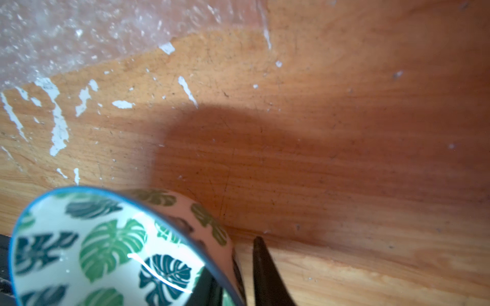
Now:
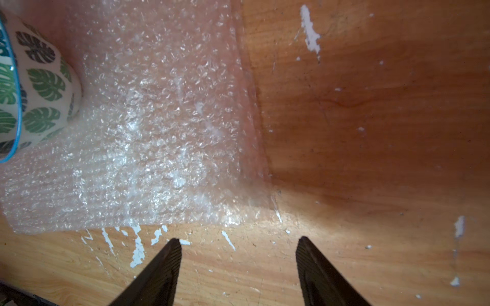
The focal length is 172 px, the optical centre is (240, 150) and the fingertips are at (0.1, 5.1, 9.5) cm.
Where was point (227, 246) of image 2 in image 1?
[185, 102]
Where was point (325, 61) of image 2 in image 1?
out of view
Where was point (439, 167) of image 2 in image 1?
out of view
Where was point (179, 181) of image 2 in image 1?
out of view
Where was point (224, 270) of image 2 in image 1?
[181, 142]
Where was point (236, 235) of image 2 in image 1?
[199, 82]
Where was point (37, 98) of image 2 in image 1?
out of view
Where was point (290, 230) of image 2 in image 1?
[282, 61]
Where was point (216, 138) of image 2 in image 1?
out of view
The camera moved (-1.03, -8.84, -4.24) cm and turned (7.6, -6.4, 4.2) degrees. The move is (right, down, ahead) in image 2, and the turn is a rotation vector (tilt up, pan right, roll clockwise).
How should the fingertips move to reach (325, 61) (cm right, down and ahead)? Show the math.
In image 1: out of view, so can't triangulate
Estimated depth ≈ 10.7 cm
Right of the camera ≈ 5.3 cm
Down from the camera ≈ -5.2 cm
Offset = (right, down, depth) − fingertips = (5.3, -5.2, 10.7) − (0.1, 5.1, 9.5) = (5.2, -10.3, 1.2) cm
Between the fingers? no
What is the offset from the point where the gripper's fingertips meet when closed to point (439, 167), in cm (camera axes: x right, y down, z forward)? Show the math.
In image 1: out of view, so can't triangulate
Estimated depth ≈ 9.8 cm
Right of the camera = (x − centre x) × depth / focal length = (439 − 240) × 9.8 / 172 = 11.3 cm
Down from the camera = (y − centre y) × depth / focal length = (167 − 150) × 9.8 / 172 = 1.0 cm
Offset = (right, down, depth) − fingertips = (11.3, 1.0, 9.8) − (0.1, 5.1, 9.5) = (11.2, -4.1, 0.3) cm
Between the fingers? no
